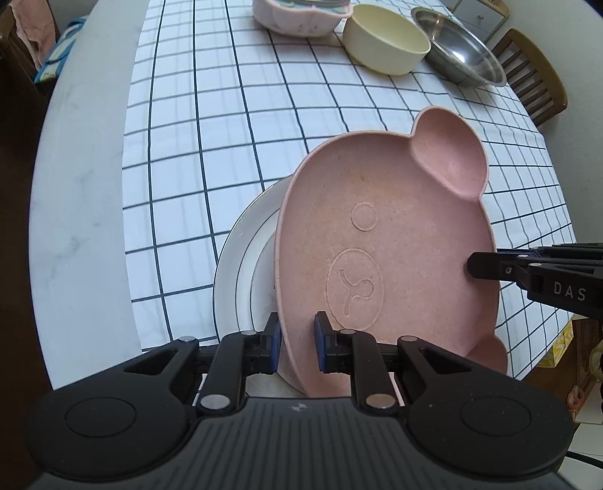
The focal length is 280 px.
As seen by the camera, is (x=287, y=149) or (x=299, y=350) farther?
(x=287, y=149)

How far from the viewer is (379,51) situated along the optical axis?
25.1 cm

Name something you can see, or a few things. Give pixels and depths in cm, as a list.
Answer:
- pink bear-shaped plate (384, 241): 18.4 cm
- white plate (241, 264): 18.4 cm

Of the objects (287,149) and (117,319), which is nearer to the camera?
(117,319)

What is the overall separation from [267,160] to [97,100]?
0.207 meters

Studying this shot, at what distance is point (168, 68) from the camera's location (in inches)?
9.30

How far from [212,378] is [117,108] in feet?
0.921

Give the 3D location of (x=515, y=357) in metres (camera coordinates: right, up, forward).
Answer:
(0.261, -0.127, 0.245)

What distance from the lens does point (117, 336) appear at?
17.5 centimetres

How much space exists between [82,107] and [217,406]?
1.064ft

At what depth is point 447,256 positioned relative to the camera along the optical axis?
0.619ft

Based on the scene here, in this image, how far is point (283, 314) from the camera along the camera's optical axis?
145mm

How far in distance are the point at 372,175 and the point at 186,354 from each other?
0.500 feet

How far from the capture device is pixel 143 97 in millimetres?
223

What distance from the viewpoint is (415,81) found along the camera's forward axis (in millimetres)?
307

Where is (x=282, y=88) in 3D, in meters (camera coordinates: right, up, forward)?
(-0.016, 0.168, 0.256)

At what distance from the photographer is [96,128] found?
0.676 feet

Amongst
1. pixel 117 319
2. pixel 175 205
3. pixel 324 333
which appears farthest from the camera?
pixel 175 205
